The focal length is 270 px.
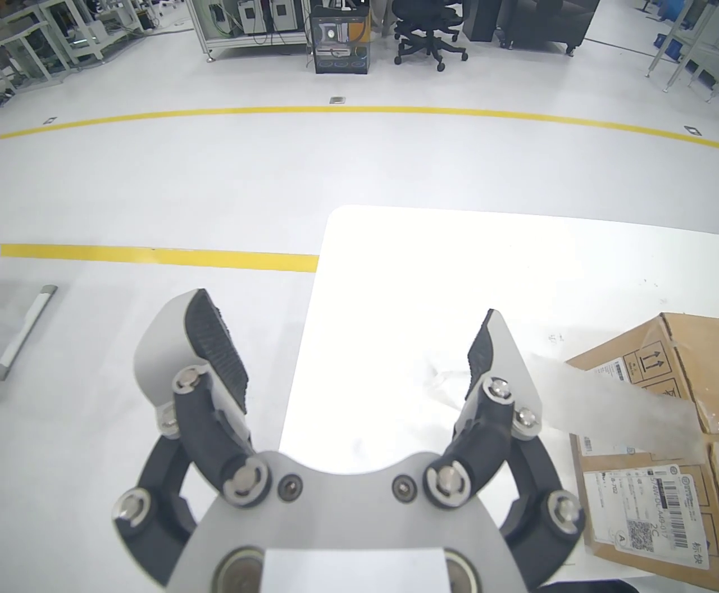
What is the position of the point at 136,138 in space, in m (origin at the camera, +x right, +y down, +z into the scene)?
(-1.588, -1.189, 1.888)

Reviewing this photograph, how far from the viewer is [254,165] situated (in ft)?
5.42

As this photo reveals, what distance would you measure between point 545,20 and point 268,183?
315.7 cm

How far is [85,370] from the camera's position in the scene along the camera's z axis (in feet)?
3.42

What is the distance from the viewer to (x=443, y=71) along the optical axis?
222.8cm

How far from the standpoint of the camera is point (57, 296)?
1.23 m

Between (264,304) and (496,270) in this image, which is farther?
(264,304)

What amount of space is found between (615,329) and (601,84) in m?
3.22

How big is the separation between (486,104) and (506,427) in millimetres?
2581

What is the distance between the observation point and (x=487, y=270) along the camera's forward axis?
487mm

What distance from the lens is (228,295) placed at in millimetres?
1195

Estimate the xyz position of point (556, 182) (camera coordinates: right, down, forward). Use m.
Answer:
(1.206, -0.676, 1.503)

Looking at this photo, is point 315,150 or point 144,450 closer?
point 144,450

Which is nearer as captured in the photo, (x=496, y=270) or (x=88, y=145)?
(x=496, y=270)

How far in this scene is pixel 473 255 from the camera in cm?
50.5

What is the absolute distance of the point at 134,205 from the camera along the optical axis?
1.52 meters

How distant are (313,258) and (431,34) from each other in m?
2.48
